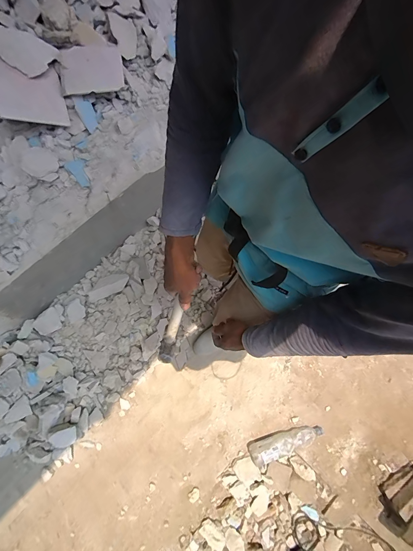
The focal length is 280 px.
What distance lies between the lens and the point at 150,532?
4.155 feet

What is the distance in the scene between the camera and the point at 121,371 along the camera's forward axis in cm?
137.7

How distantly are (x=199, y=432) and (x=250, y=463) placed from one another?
272mm

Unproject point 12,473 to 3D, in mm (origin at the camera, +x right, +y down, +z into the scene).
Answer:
(-901, 922, 1299)

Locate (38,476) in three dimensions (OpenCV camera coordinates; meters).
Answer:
(-0.779, 0.933, 1.295)

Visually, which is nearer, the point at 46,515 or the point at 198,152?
the point at 198,152

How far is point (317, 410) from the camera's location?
54.51 inches

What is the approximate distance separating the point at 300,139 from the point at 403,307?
20.1 cm

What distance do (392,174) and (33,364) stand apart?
1.47 meters

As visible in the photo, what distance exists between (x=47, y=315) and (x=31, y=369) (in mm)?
251

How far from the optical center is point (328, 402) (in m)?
1.39

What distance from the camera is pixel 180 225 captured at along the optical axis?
1.546ft

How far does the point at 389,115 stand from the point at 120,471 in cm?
161.9

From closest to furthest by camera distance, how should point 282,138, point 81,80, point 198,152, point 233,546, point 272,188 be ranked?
1. point 282,138
2. point 272,188
3. point 198,152
4. point 81,80
5. point 233,546

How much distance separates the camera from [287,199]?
29.9cm

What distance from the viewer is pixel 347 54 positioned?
16.2 cm

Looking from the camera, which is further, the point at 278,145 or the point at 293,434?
the point at 293,434

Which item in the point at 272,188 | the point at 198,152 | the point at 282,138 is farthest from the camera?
the point at 198,152

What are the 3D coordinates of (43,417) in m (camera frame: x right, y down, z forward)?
(-0.679, 0.590, 1.166)

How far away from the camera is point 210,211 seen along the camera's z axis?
1.769 feet

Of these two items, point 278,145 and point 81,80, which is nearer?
point 278,145

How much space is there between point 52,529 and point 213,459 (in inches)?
31.14

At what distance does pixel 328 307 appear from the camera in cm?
40.7
